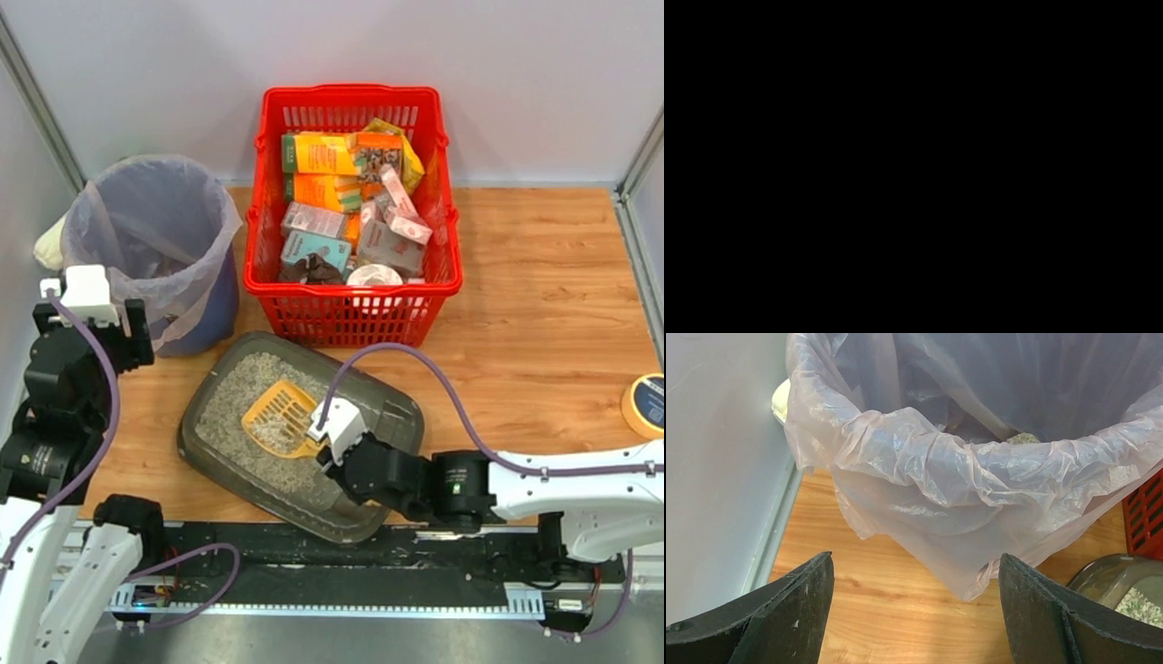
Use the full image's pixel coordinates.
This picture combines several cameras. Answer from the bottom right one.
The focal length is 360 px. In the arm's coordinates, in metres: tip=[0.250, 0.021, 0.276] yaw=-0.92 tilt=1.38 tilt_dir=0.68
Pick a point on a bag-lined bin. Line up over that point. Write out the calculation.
Bag-lined bin: pixel (992, 466)
Where the gripper would land: (948, 651)
Gap right in the image ~ 0.034 m
Gap up in the image ~ 0.037 m
Image right, in the arm's axes = (cos(yaw), sin(yaw)) = (cos(-0.92), sin(-0.92)) = (0.606, -0.796)
Image up, in the arm's axes = (-sin(yaw), cos(yaw)) = (0.796, 0.606)
Move = gap right * image right + gap up * image up = 0.034 * (0.606, -0.796) + 0.037 * (0.796, 0.606) = (0.050, -0.005) m
Goal = tip + move = (0.250, 0.021) + (0.050, -0.005) = (0.300, 0.016) m
Length of the move = sqrt(0.050**2 + (-0.005)**2) = 0.050 m
Lined up before moving (within 0.02 m)? 0.050 >= 0.02, so no
